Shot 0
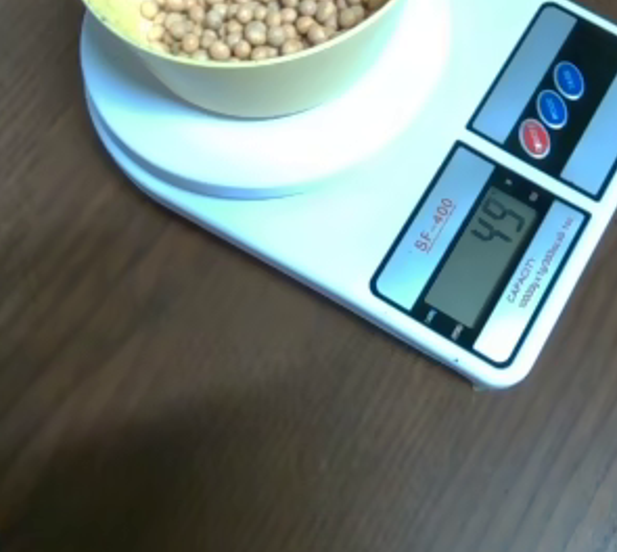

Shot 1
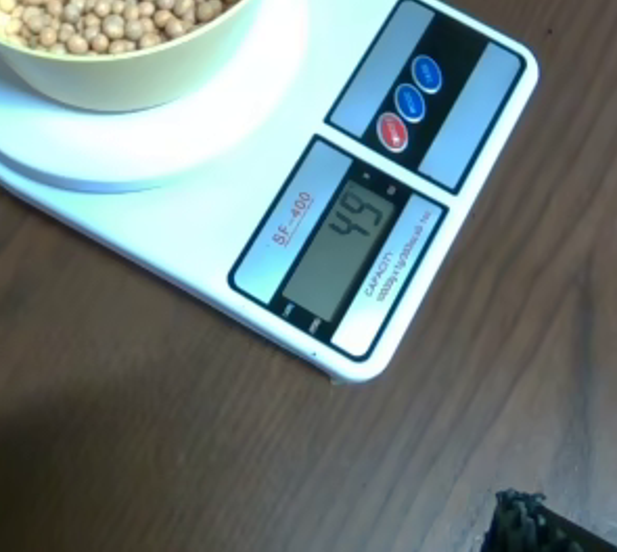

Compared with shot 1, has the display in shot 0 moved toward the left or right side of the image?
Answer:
right
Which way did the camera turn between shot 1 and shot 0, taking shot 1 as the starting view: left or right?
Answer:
left
